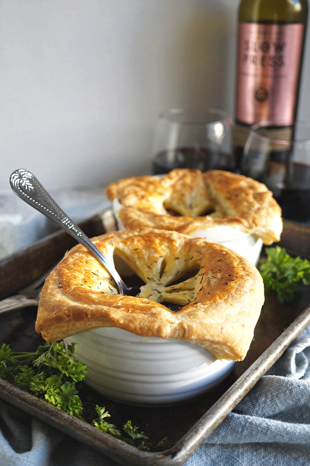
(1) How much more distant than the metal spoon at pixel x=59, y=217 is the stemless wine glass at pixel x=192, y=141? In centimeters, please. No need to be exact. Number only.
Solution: 23
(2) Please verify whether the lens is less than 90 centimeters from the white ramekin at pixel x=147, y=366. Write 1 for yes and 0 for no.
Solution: 1
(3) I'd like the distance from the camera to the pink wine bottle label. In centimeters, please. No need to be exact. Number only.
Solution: 76
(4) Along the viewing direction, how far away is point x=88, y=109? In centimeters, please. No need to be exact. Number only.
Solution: 79
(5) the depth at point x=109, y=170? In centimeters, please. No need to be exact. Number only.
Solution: 85
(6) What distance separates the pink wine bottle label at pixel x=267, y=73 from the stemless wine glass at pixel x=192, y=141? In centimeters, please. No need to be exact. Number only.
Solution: 11
